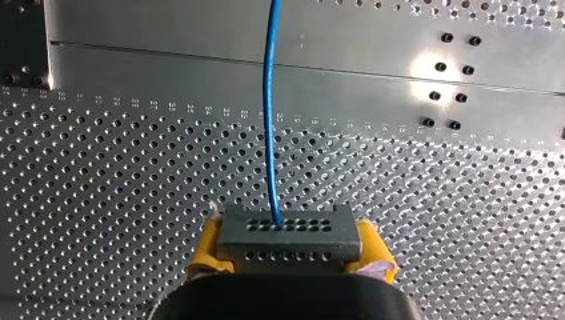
Operator: Camera-to-point at (x=231, y=200) range? Use inches.
Robot: About 18.9 inches from the camera.
Operator: Give me the range from the camera to the point at (x=427, y=218). Use inches.
Robot: Somewhere near 19.2 inches.
Operator: Tell me how far into the scene the point at (x=31, y=219) sits, measured from the camera. Use inches.
Robot: The point at (x=31, y=219) sits about 19.1 inches away.
Operator: For this image, determine the depth of the point at (x=17, y=160). Use inches.
Robot: Its depth is about 18.2 inches.
Operator: farther from camera: the point at (x=539, y=246) than the point at (x=361, y=43)?
Robot: Yep.
Operator: How far into the scene is the point at (x=131, y=266), counting from the camera? Use inches.
Robot: The point at (x=131, y=266) sits about 19.9 inches away.
Operator: Give an estimate of the distance between the point at (x=231, y=200) and the point at (x=361, y=43). Use inches.
Robot: Estimated: 9.1 inches.
